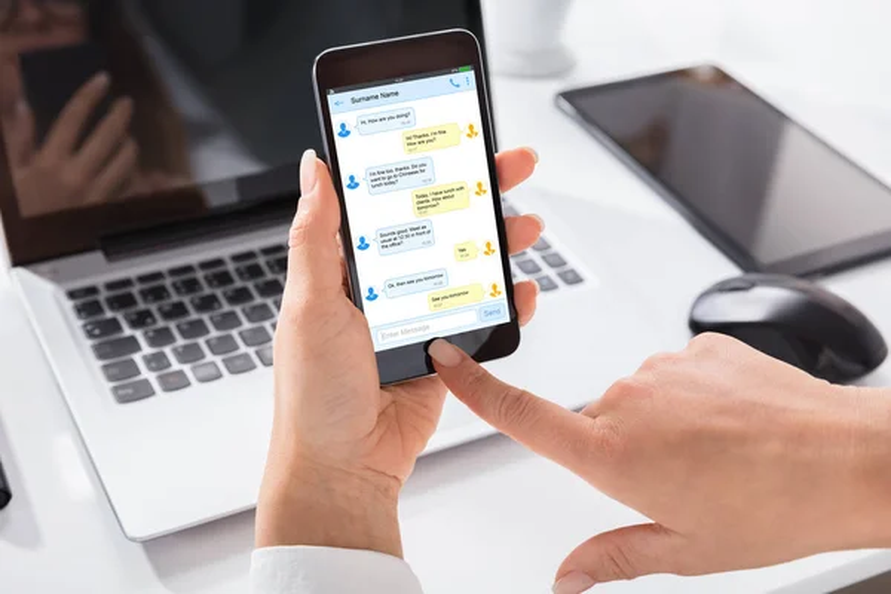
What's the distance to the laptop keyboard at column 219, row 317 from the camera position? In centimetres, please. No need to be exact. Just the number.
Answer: 83
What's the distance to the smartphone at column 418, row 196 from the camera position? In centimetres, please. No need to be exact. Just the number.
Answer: 73
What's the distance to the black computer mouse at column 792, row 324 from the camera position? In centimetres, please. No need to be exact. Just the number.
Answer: 79
